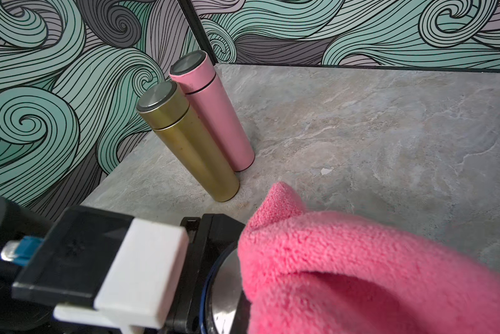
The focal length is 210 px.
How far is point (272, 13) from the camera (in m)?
0.613
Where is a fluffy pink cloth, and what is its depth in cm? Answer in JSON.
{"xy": [420, 298], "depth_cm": 5.7}
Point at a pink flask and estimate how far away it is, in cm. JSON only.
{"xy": [191, 71], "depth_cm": 30.0}
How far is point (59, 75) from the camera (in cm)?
52.1
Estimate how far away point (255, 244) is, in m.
0.070
